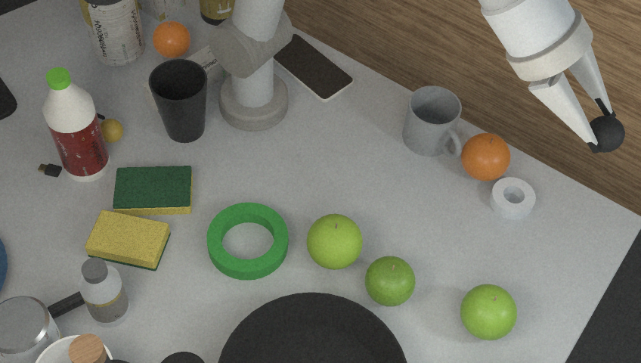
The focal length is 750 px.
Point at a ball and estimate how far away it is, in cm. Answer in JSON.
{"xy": [111, 130], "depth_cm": 115.4}
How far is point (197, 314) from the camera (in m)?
1.019
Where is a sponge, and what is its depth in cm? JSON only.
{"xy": [153, 190], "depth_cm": 110.1}
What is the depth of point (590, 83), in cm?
79.5
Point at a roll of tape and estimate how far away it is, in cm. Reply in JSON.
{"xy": [508, 206], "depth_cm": 112.1}
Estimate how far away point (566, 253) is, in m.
1.100
